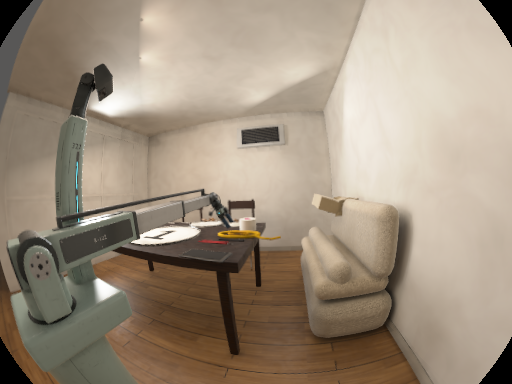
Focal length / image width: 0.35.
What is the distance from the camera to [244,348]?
0.923m

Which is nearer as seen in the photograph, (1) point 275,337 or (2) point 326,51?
(1) point 275,337

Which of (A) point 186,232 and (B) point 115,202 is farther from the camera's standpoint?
(B) point 115,202

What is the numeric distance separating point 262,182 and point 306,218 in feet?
3.382

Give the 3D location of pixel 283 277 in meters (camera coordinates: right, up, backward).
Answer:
(0.354, -1.102, -2.086)

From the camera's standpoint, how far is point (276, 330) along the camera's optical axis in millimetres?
1115

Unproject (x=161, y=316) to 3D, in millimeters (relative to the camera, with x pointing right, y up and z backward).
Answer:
(-884, -1165, -1205)

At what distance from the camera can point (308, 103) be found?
2.713 meters

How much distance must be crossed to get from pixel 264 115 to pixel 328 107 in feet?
3.996

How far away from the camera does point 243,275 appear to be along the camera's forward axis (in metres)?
2.211

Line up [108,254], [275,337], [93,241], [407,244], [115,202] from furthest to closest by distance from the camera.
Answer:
[115,202] > [108,254] > [275,337] > [407,244] > [93,241]

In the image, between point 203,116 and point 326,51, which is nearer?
point 326,51

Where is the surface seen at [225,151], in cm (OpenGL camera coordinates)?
(-58.8, 78.1, -332.7)

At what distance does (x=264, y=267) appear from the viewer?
2.451m

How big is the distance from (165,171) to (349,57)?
12.772 ft

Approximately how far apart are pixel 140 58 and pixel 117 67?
33.4 cm

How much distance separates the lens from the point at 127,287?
5.208 feet

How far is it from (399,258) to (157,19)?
266.7cm

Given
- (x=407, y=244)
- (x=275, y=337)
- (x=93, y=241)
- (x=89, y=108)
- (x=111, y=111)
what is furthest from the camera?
(x=111, y=111)

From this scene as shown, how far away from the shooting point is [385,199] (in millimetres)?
1175

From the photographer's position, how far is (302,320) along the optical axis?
3.956 feet

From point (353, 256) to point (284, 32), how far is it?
2.151 meters

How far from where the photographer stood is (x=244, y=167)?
3.264 metres
